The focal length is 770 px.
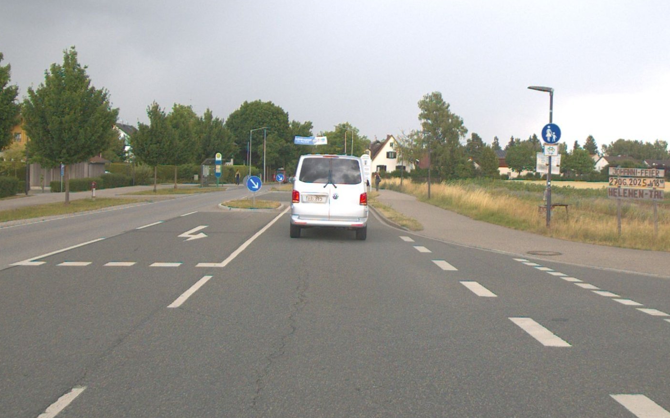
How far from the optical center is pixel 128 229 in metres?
20.8

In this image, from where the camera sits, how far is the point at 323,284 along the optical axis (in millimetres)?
10762

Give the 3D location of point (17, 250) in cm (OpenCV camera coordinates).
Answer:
(-608, 76, 1497)

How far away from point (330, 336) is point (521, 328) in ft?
6.43

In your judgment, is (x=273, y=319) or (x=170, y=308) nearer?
(x=273, y=319)

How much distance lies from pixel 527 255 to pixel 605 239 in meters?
4.80

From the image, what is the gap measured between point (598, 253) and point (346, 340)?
11081 millimetres

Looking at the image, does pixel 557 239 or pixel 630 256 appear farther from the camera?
pixel 557 239

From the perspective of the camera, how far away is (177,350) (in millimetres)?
6824

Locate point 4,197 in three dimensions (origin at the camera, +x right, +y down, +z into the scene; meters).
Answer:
(-19.19, -0.66, 45.15)

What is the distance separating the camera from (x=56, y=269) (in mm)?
12279

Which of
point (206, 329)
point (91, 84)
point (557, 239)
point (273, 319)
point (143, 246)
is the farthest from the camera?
point (91, 84)

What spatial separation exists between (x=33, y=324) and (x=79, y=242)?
9413mm

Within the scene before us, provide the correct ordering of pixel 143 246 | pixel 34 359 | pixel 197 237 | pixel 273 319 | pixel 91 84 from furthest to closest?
1. pixel 91 84
2. pixel 197 237
3. pixel 143 246
4. pixel 273 319
5. pixel 34 359

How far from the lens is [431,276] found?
11802 mm

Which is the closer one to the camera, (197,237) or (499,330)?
(499,330)

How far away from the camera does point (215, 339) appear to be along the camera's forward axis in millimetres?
7225

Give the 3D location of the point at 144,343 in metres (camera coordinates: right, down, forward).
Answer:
(-1.71, 1.15, 7.01)

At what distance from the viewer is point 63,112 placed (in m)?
37.9

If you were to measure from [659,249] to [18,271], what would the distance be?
13837mm

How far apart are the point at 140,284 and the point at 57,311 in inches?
85.5

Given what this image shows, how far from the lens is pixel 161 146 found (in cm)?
5727

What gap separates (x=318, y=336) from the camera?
290 inches
